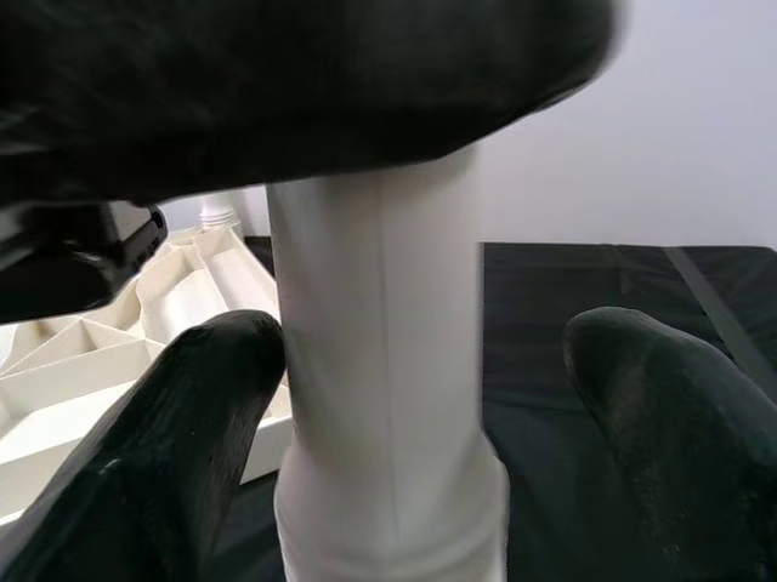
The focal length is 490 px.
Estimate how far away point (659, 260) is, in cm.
48.8
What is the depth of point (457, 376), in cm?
9.2
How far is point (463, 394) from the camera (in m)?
0.09
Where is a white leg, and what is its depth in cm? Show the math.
Location: (392, 490)
Edge pixels: (289, 370), (479, 366)
Span in the image = sqrt((479 - 289)**2 + (370 - 366)**2) = 190 px
Physical span ~ 3.7 cm
Distance from the camera = focal length * physical span / span in the image = 490 * 3.7 / 190 = 9.5 cm
